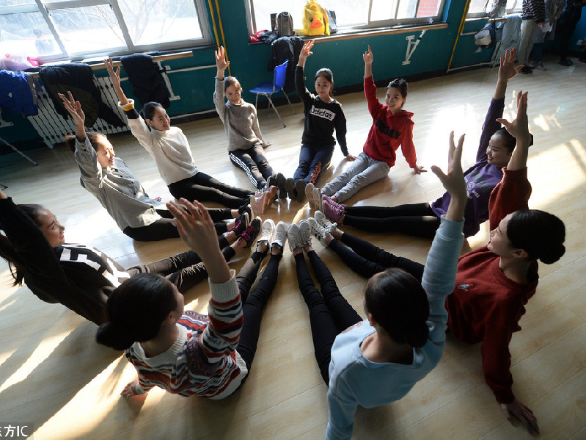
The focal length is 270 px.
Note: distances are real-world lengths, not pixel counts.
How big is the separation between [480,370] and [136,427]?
1560mm

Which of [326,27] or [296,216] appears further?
[326,27]

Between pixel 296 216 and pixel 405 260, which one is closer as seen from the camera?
pixel 405 260

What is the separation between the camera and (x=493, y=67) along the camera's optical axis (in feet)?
17.6

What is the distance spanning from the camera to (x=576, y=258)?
5.70 ft

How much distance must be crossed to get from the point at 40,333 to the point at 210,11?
146 inches

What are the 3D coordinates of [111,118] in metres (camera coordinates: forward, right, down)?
(3.50, -2.30, -1.28)

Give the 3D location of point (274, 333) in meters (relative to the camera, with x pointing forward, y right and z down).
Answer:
(1.47, -0.10, 0.61)

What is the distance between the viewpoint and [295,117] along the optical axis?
392 cm

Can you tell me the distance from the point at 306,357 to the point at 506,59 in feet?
6.39

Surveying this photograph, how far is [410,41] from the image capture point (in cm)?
460

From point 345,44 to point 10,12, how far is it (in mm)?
4116

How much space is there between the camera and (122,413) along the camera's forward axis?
1.23 m

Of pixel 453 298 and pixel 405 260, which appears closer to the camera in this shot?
pixel 453 298

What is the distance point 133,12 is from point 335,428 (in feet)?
15.2

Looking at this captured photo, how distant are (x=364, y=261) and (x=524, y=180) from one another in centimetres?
85

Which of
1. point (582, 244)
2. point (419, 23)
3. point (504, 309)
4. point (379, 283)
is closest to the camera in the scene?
point (379, 283)

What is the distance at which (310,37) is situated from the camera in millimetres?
3963

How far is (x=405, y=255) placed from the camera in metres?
1.81

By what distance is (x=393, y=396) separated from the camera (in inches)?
34.4

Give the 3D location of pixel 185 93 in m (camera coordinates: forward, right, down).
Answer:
(3.87, -1.51, -1.76)

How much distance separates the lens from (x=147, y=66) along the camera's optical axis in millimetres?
3348

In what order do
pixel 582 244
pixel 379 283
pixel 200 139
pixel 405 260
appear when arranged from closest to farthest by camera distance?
pixel 379 283, pixel 405 260, pixel 582 244, pixel 200 139
